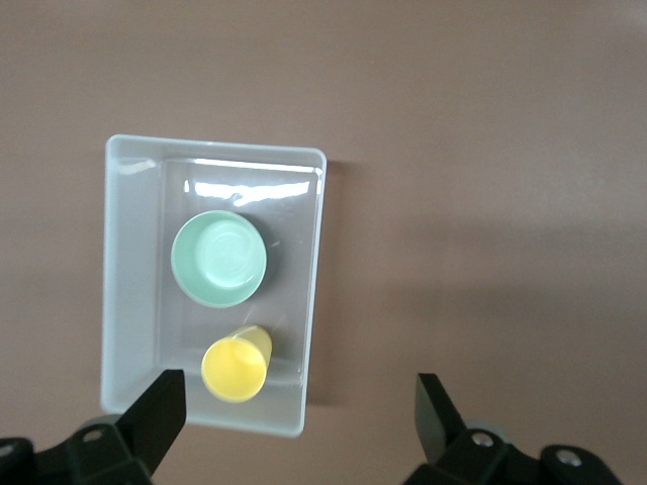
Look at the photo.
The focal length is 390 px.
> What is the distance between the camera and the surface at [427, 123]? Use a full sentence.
The surface at [427, 123] is at a depth of 0.496m.
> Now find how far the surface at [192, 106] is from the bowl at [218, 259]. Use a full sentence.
The Euclidean distance from the bowl at [218, 259] to the surface at [192, 106] measures 0.205m.
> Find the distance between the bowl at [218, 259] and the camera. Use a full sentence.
The depth at the bowl at [218, 259] is 0.534m.
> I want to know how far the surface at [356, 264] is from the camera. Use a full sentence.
From the viewpoint of this photo, the surface at [356, 264] is 0.520m away.
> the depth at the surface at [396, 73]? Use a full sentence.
The surface at [396, 73] appears at a camera distance of 0.493m.
